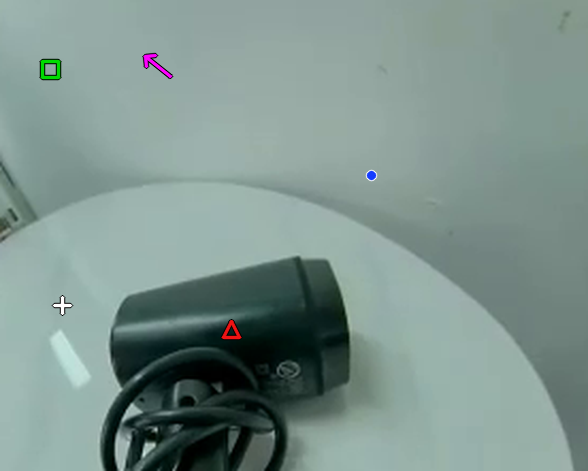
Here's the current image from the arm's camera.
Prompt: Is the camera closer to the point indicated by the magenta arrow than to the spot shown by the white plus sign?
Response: No

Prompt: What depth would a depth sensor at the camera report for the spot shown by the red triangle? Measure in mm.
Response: Around 143 millimeters

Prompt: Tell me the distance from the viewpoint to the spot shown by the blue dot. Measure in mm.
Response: Around 383 millimeters

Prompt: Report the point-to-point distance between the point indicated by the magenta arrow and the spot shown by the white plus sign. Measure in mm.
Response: Around 440 millimeters

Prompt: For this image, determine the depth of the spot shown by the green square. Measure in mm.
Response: Around 763 millimeters

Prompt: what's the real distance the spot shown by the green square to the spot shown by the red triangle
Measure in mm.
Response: Around 1051 millimeters

